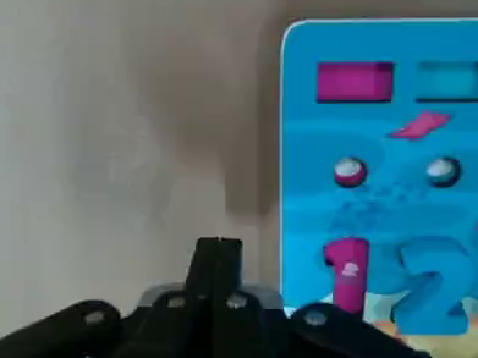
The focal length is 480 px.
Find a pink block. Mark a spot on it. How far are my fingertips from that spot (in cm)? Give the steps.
Where the fingertips would meet: pixel (221, 264), depth ≈ 15.6 cm
Pink block: pixel (344, 82), depth ≈ 15.9 cm
Ahead = object depth − fingertip depth = 15.9 − 15.6 = 0.3 cm
Right of the fingertips ≈ 4.1 cm
Down from the fingertips ≈ -6.0 cm
Straight-line distance = √(ahead² + right² + down²) = √(0.3² + 4.1² + (-6.0)²) = 7.3 cm
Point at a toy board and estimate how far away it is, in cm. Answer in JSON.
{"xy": [457, 153], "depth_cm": 16.5}
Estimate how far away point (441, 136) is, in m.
0.16
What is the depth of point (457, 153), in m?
0.17
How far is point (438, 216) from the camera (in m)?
0.17
